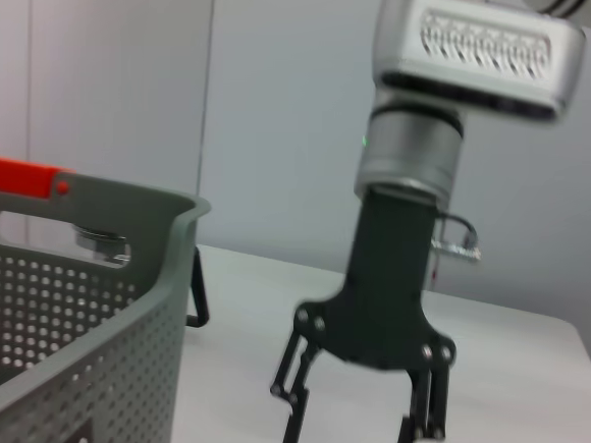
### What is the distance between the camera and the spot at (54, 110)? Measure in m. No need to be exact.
0.63 metres

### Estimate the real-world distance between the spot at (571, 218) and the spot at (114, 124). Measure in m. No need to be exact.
0.64 metres

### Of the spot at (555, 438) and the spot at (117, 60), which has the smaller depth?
The spot at (555, 438)

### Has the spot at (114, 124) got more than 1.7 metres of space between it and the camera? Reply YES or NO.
NO

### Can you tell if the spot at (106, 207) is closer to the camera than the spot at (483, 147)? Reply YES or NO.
YES

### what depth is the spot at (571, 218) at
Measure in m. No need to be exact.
0.90 metres

